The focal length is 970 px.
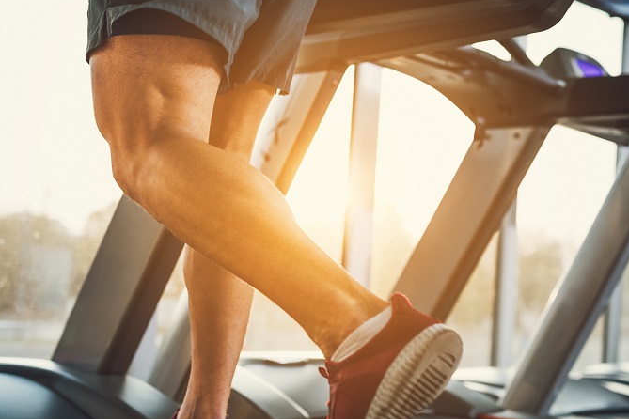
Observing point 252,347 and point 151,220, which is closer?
point 151,220

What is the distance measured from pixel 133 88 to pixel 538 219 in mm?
4242

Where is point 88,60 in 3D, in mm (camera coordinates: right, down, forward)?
(-312, -206, 1384)

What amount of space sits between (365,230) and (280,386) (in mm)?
1622

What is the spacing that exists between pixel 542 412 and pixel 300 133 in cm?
135

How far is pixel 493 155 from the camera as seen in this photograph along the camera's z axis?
10.2 ft

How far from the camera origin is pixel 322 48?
211 centimetres

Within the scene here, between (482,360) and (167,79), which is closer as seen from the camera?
(167,79)

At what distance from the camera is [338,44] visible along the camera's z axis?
2.07 metres

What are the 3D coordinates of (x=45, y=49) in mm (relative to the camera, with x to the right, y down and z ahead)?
(-924, -551, 3446)

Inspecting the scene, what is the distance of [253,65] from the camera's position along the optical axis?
4.89ft

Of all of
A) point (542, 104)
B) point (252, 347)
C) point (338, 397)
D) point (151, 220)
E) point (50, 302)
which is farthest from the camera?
point (252, 347)

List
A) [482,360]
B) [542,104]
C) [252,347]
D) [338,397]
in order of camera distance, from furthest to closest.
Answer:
[482,360] > [252,347] > [542,104] > [338,397]

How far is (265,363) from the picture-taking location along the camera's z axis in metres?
2.90

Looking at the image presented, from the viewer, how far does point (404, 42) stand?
198cm

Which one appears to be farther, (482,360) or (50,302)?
(482,360)

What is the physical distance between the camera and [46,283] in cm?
351

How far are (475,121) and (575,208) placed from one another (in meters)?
2.57

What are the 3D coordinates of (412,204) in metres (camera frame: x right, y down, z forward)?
(0.48, -0.03, 4.70)

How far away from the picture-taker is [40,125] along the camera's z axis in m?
3.45

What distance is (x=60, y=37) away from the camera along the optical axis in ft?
11.4

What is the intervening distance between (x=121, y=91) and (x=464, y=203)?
6.52ft

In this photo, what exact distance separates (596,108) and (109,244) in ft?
4.92
